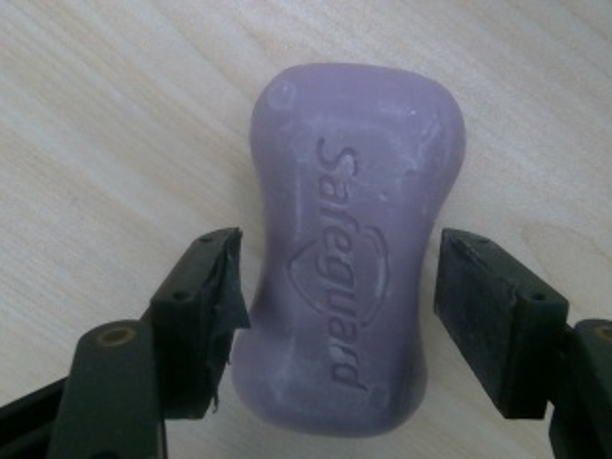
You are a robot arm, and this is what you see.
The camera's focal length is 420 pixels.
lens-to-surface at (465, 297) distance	86 millimeters
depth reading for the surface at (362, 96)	93 millimeters
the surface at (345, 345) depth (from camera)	98 millimeters
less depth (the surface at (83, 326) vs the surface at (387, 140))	The surface at (387, 140)
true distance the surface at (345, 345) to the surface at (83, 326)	89 millimeters
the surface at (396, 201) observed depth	94 millimeters
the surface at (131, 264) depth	130 millimeters
